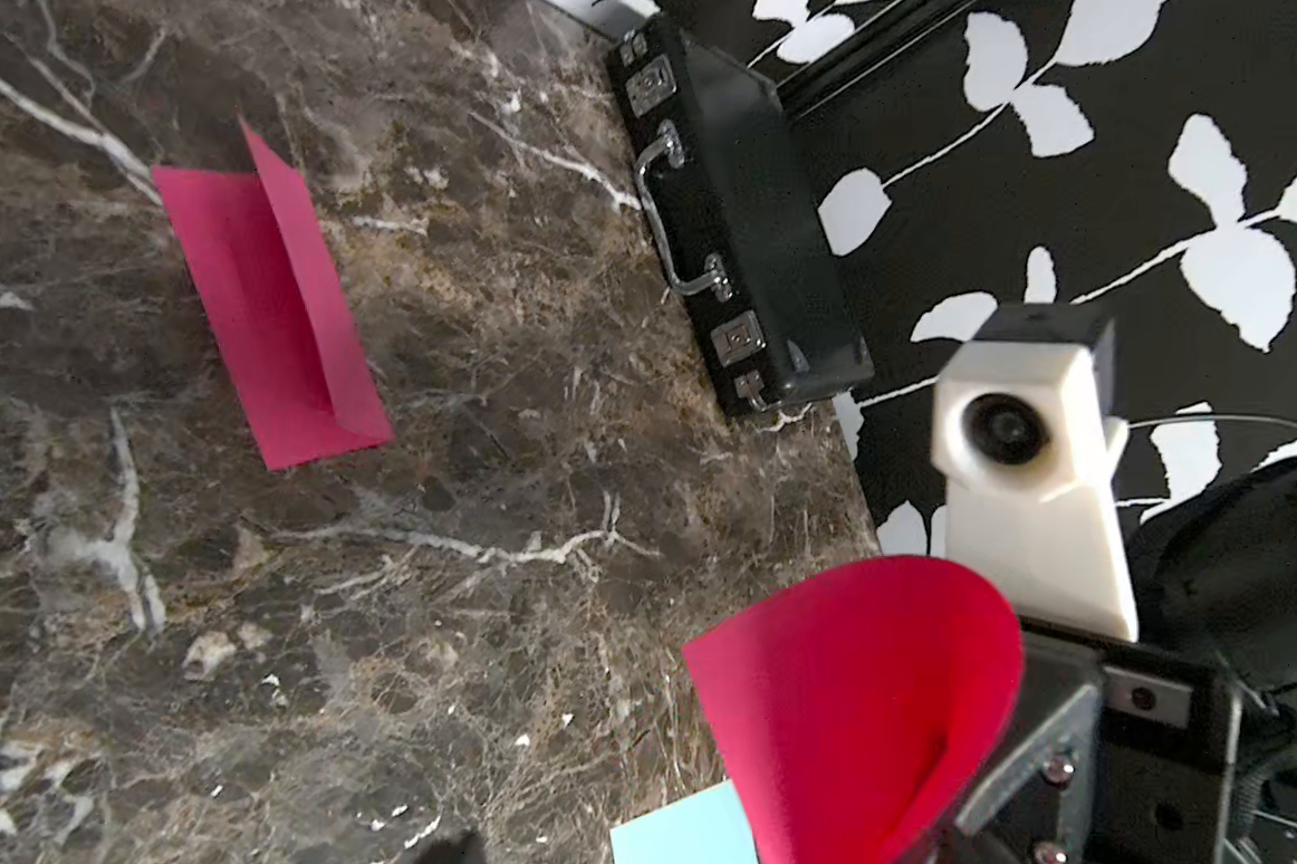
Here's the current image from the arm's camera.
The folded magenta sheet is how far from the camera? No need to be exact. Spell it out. Thirty centimetres.
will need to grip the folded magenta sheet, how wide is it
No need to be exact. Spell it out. Five centimetres.
